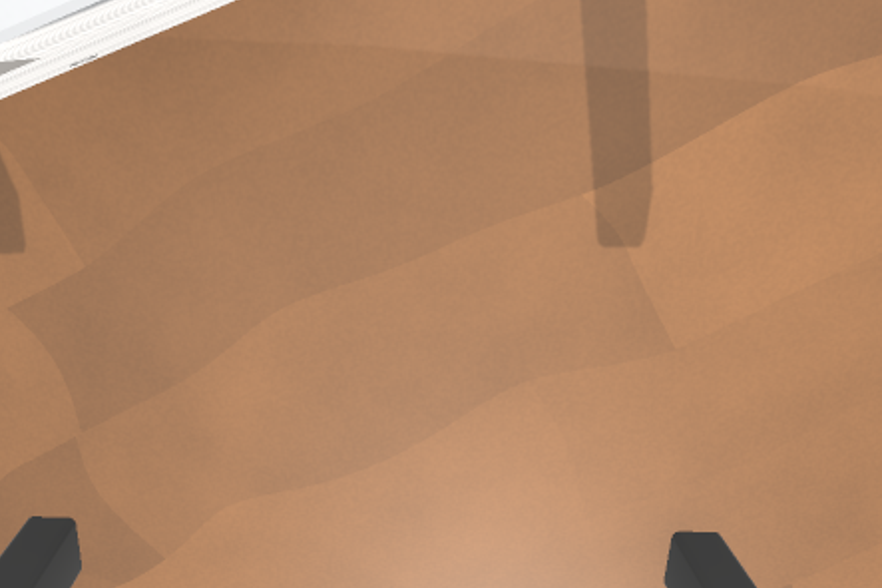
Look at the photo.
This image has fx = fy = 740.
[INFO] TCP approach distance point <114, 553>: 24 mm
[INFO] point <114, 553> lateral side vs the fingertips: left
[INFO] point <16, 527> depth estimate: 141 mm
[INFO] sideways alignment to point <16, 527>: 69 mm to the left
